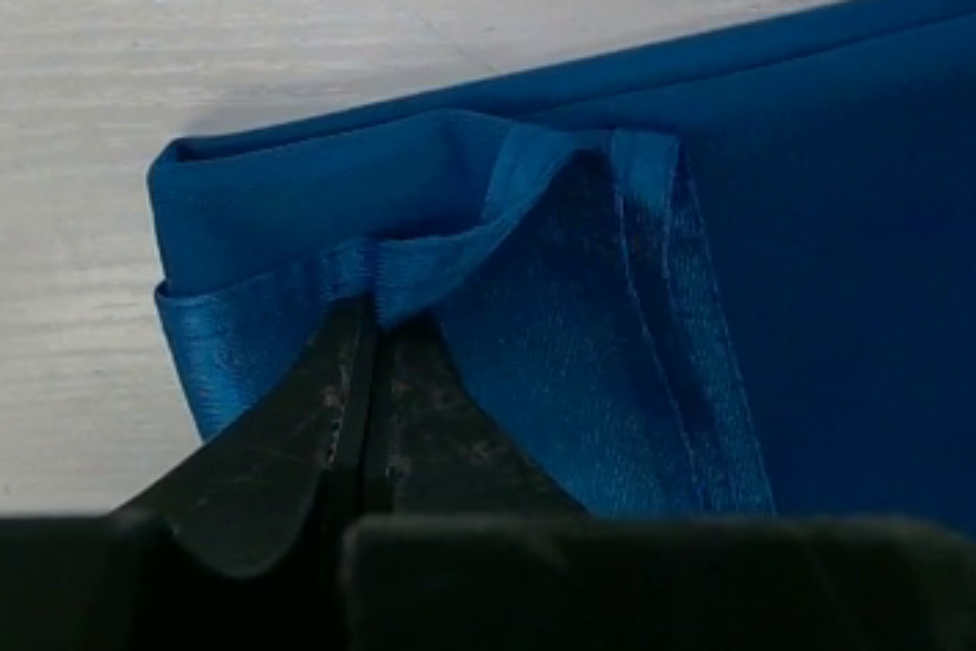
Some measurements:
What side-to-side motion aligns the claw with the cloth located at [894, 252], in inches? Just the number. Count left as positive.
-2.7

